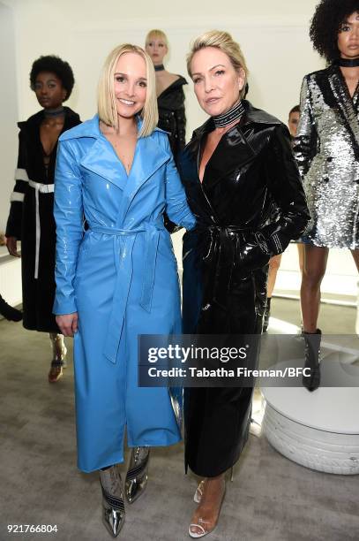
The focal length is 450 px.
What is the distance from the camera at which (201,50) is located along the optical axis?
1617mm

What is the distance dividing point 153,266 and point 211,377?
493 mm

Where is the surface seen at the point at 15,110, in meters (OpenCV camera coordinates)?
(-1.68, -1.64, 4.63)

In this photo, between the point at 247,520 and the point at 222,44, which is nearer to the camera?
the point at 222,44

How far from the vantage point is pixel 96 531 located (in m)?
1.86

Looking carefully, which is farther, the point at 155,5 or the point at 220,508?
the point at 155,5

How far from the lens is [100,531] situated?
1866 millimetres

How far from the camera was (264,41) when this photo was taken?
5.12 metres

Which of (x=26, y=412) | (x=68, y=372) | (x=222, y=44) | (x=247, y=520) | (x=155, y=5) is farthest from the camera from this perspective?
(x=155, y=5)

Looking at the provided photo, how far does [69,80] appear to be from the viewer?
2906 mm

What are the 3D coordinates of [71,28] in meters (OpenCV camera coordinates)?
(-1.29, -2.86, 5.35)

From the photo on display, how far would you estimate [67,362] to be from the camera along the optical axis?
3.48 meters

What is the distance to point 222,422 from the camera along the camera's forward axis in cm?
178

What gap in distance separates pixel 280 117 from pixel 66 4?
2.66 metres

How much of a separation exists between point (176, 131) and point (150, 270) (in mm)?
1447

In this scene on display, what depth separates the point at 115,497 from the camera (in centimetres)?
189

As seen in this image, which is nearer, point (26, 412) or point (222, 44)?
point (222, 44)

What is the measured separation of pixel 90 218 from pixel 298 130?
1210mm

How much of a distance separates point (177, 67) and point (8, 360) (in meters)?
3.94

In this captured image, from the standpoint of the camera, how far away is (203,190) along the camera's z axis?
5.57 feet

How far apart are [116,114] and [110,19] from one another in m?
4.25

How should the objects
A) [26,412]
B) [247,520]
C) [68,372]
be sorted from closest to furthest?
[247,520] < [26,412] < [68,372]

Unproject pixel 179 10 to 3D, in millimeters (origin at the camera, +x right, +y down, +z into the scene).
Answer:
(0, -2765, 4797)
